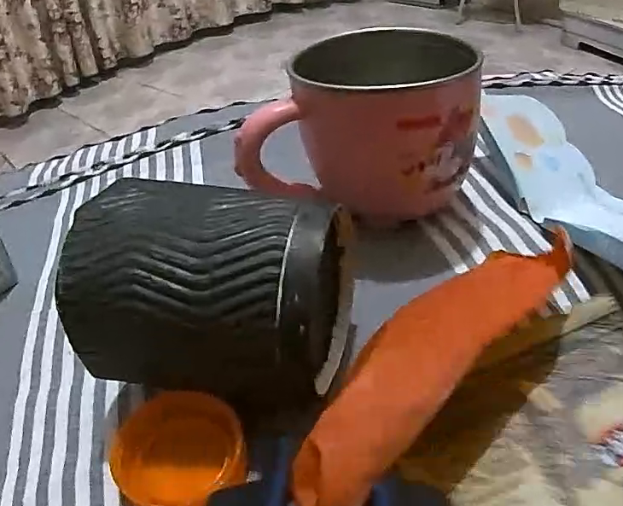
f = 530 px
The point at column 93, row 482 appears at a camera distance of 6 inches.
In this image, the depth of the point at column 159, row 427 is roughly 6 inches.
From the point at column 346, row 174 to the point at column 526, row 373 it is 4 inches.
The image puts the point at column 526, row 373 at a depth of 5 inches.
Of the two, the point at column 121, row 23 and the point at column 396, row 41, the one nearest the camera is the point at column 396, row 41.
